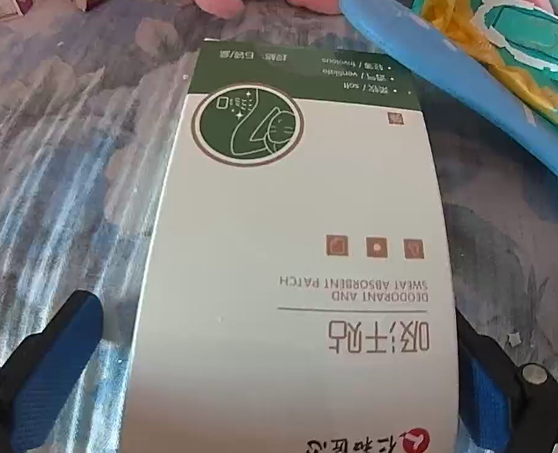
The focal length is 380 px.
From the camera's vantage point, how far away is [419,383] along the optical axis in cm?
7.3

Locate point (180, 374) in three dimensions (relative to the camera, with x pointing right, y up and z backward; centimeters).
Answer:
(-2.0, -3.1, -7.1)

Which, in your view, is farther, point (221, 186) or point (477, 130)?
point (477, 130)

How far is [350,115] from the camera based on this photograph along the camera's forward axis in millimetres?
105

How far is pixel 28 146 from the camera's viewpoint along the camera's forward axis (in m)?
0.138

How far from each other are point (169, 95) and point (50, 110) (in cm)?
6.0

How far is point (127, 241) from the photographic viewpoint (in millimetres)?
123

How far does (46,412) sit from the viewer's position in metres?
0.067

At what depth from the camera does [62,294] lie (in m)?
0.113

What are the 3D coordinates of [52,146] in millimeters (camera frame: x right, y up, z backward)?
(-98, 33, -139)

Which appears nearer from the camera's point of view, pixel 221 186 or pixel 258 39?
pixel 221 186

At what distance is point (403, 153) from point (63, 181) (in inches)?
4.93

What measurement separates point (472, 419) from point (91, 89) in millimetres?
192

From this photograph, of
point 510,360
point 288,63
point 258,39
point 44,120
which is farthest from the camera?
point 258,39

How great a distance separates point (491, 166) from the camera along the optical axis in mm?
146

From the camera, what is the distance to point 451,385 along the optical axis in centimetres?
7.2

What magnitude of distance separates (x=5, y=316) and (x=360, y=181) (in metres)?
0.128

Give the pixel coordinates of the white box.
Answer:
[293,263]
